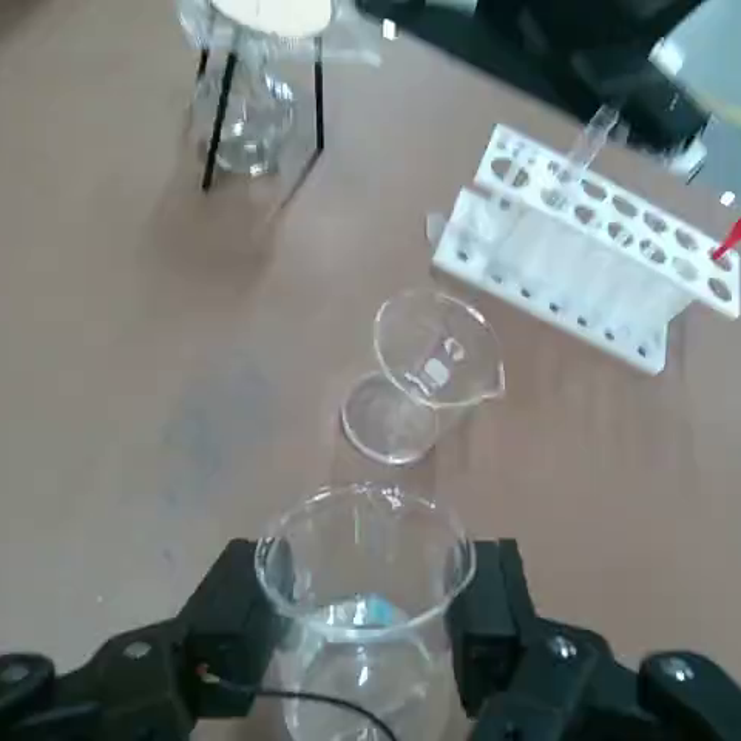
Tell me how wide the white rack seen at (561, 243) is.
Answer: About 12.0cm, judging by the image.
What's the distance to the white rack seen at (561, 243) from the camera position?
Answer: 45.9cm or so.
